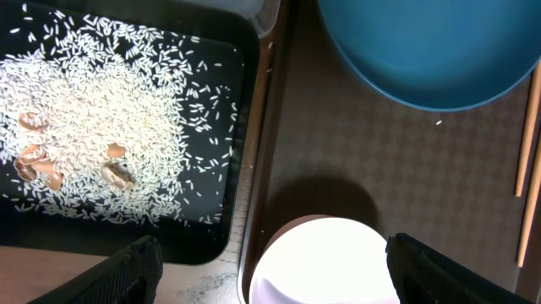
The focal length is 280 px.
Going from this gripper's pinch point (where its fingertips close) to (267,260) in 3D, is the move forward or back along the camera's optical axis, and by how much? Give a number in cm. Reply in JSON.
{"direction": "forward", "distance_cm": 13.0}

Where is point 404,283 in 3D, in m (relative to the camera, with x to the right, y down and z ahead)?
(0.041, 0.041, 0.084)

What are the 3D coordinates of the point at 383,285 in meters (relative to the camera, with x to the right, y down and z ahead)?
(0.097, 0.117, 0.239)

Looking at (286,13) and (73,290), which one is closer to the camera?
(73,290)

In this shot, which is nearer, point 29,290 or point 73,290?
point 73,290

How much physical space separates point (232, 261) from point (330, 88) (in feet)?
0.58

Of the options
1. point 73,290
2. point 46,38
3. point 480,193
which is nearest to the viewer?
point 73,290

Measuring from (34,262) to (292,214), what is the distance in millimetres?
223

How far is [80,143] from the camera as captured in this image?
0.23 meters

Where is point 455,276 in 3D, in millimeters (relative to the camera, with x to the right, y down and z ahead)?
(42, 29, 63)

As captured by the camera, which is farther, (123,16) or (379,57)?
(379,57)

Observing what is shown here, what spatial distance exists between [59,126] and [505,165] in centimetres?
40.9

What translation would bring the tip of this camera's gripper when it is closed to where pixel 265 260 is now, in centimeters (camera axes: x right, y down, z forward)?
(-0.4, 4.9, 11.3)

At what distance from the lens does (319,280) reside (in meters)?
0.26

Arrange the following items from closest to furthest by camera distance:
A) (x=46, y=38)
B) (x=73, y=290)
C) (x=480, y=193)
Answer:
(x=73, y=290) < (x=46, y=38) < (x=480, y=193)

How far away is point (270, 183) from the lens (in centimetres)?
24.5

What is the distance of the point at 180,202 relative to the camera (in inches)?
9.35

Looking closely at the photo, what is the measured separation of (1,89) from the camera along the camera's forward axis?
216 mm

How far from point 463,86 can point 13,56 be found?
369mm

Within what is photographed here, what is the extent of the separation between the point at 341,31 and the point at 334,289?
0.24m

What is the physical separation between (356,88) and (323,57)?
0.04 m

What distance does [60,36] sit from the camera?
218 millimetres

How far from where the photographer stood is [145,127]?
0.23m

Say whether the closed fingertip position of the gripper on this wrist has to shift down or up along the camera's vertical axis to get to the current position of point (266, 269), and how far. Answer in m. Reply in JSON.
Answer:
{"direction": "down", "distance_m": 0.070}

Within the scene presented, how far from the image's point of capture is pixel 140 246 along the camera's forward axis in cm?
8.6

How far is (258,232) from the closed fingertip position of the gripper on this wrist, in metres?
0.16

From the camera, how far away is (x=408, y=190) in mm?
260
